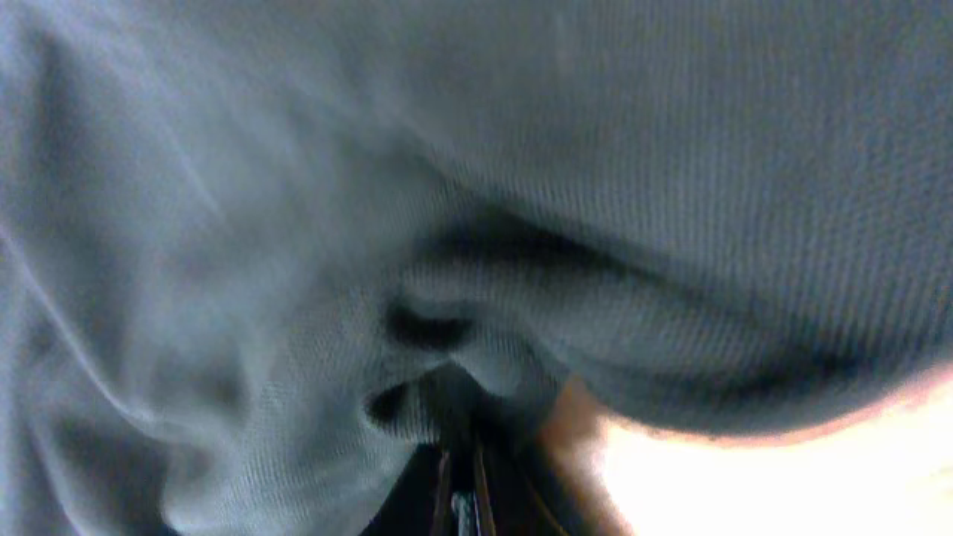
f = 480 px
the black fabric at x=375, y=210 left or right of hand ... left
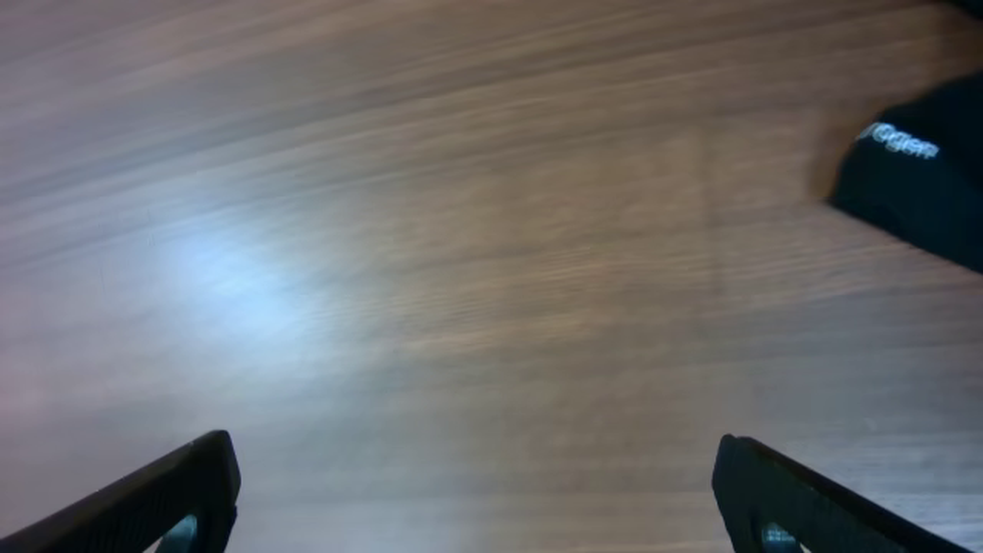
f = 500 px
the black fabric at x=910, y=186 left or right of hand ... right
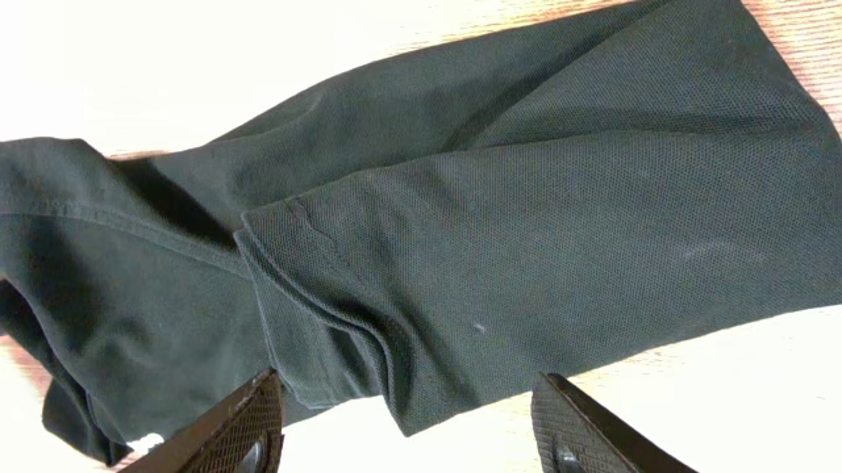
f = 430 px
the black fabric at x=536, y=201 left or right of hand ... right
